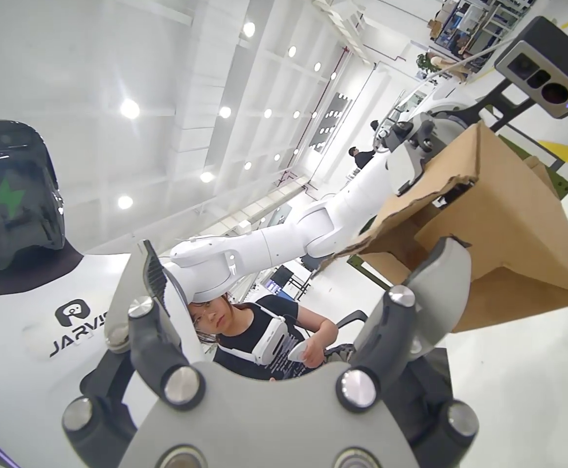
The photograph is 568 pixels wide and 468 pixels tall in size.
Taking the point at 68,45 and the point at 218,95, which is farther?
the point at 218,95

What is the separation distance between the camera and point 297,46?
479.2 cm

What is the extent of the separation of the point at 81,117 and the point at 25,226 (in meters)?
4.085

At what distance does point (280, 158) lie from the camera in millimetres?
6837

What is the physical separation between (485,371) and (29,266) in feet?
2.299

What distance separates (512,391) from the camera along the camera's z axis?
0.949ft

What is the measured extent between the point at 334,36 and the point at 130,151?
5.438 metres

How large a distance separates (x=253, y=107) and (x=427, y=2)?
3658 mm

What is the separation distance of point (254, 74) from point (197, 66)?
1173mm

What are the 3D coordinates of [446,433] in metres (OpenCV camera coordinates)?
(0.044, 0.055, 0.060)

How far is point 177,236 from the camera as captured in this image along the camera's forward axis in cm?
532.2

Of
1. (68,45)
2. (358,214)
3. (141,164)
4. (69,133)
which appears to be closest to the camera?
(358,214)

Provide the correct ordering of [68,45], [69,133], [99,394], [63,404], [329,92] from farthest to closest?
[329,92] > [69,133] > [68,45] > [63,404] > [99,394]

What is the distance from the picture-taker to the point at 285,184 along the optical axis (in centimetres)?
717.1

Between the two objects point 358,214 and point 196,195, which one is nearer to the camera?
point 358,214

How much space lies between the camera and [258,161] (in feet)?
20.623

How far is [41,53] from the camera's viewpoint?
2.301 meters

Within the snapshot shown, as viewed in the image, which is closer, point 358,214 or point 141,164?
point 358,214

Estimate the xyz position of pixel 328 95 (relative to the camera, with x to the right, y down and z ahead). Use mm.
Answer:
(1210, -3874, 6264)

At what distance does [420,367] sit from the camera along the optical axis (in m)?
0.079

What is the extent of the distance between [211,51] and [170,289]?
15.844 feet

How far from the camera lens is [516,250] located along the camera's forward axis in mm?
103

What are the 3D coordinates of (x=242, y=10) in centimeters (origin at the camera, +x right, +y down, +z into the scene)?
(-71.5, -385.8, 366.7)
